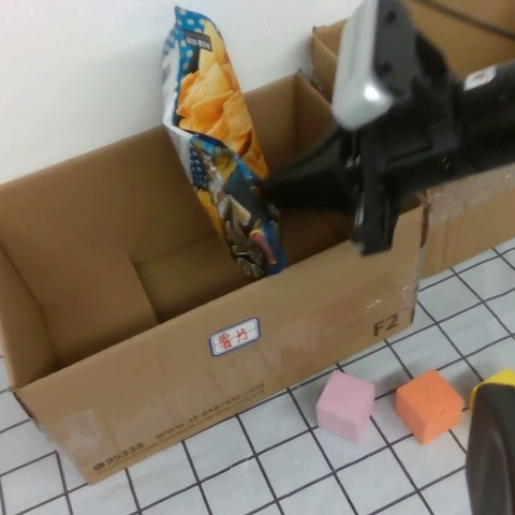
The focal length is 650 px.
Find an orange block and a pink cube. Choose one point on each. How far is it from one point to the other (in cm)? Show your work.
Orange block: pixel (428, 405), depth: about 49.8 cm
Pink cube: pixel (348, 397), depth: about 50.8 cm
Gap across the image: about 6.0 cm
Depth gap = 50.8 - 49.8 = 1.0 cm
Distance = sqrt(gap across the image^2 + depth gap^2) = sqrt(6.0^2 + 1.0^2) = 6.1 cm
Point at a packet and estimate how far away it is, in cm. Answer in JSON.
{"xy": [207, 118], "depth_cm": 48.6}
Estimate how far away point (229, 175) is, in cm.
45.9
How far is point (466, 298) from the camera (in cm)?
60.3
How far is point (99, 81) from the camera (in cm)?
52.8
